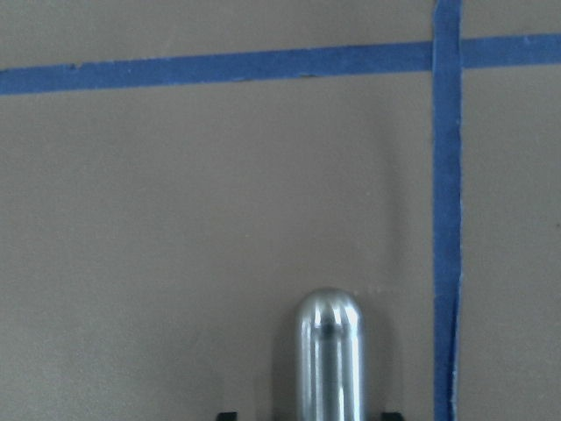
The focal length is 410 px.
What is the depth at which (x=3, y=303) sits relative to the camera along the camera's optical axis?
0.543ft

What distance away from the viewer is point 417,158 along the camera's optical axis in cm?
14.5

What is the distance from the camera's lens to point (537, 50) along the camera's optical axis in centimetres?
13.7

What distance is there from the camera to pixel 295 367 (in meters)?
0.155

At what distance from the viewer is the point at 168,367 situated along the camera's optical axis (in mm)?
161

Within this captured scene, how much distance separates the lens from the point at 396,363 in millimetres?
152

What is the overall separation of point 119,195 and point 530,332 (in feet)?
0.526

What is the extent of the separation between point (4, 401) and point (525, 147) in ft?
0.744

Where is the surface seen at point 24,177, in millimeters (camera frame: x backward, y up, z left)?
(-160, 14, 101)

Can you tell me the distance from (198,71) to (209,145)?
1.06 inches

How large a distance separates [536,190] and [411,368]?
0.078m

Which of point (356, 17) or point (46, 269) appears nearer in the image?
point (356, 17)

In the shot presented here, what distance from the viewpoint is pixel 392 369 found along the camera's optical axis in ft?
0.500

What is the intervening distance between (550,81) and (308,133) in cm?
8.4

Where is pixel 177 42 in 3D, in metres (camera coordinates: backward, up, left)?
(-0.149, 0.062, 0.038)

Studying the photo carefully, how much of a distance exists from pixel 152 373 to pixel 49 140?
99mm

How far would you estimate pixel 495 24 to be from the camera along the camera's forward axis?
0.138 metres

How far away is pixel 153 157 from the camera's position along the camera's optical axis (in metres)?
0.154

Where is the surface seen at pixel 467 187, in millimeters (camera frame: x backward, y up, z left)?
(-144, 9, -66)
